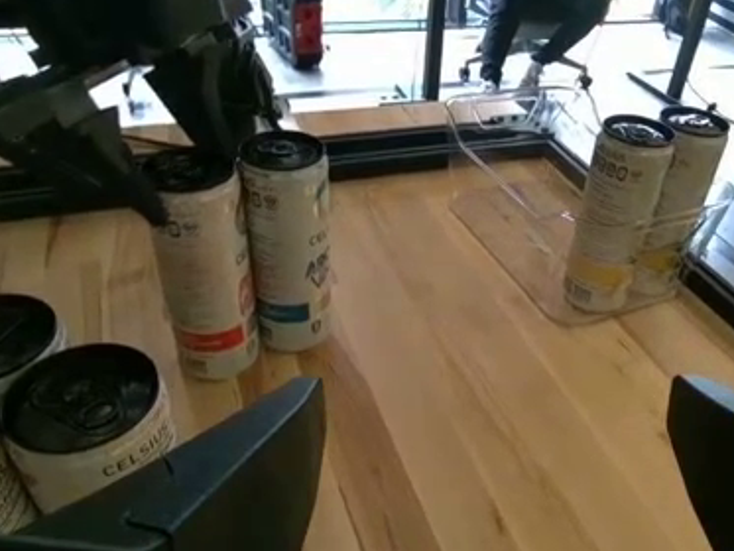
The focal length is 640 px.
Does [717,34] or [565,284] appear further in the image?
[717,34]

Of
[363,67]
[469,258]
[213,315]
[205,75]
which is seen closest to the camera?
[205,75]

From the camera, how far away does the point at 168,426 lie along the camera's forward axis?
263mm

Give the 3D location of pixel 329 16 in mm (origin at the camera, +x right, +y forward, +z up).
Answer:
(-192, 3578, 1415)

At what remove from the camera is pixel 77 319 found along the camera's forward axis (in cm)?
52.2

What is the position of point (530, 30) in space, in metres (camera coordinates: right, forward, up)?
(0.744, 2.851, 1.111)

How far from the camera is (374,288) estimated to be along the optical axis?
56.1 centimetres

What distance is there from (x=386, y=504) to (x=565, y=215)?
0.398 metres

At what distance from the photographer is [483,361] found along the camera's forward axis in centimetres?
48.9

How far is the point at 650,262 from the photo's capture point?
1.683 ft

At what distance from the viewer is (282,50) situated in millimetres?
3427

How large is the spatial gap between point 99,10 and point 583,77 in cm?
326.9

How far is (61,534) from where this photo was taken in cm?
6.1

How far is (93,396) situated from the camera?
0.839ft

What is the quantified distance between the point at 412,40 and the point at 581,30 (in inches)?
45.72

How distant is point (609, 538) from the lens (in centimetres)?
36.8

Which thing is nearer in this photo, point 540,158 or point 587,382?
point 587,382

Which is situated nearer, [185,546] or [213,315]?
[185,546]

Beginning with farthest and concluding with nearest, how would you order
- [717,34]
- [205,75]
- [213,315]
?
[717,34], [213,315], [205,75]

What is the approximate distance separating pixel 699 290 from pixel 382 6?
133.11 inches

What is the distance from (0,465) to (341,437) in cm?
22.4

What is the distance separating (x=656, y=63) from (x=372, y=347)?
11.840 ft

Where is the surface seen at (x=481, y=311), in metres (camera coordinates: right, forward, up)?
(0.098, 0.536, -0.031)
